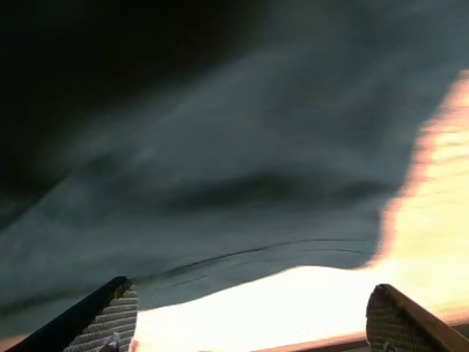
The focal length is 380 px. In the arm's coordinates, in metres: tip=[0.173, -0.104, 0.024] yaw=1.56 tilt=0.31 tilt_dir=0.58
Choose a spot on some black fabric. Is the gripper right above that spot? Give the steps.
Black fabric: at (156, 111)
Where the gripper would land: (233, 194)
Gap right in the picture ≈ -0.019 m
Gap up in the picture ≈ 0.034 m
Picture right, in the arm's axes = (cos(yaw), sin(yaw)) = (cos(1.56), sin(1.56)) = (0.011, 1.000)
Picture up, in the arm's axes = (-sin(yaw), cos(yaw)) = (-1.000, 0.011)
Move = gap right × picture right + gap up × picture up = -0.019 × (0.011, 1.000) + 0.034 × (-1.000, 0.011) = (-0.034, -0.019) m
Goal = tip + move = (0.173, -0.104) + (-0.034, -0.019) = (0.139, -0.123) m
Length of the move = √((-0.034)² + (-0.019)²) = 0.039 m
Lined up (within 0.02 m)? 0.039 ≥ 0.02, so no
